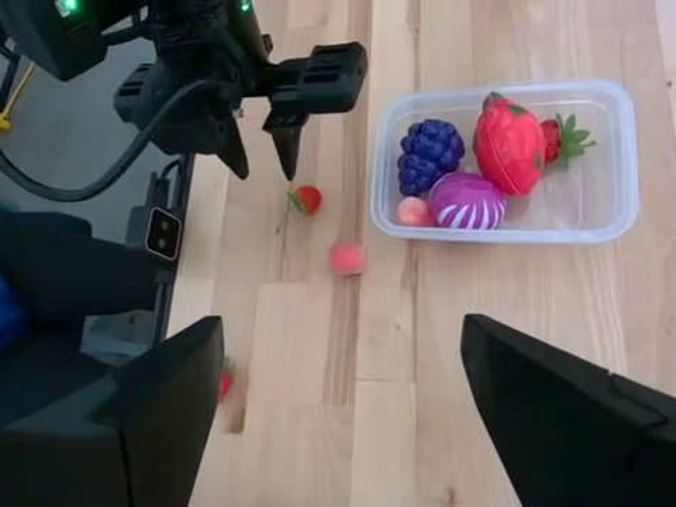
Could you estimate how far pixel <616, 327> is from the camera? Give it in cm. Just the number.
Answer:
34
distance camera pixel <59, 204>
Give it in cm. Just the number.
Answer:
158
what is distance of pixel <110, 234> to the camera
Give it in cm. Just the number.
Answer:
150
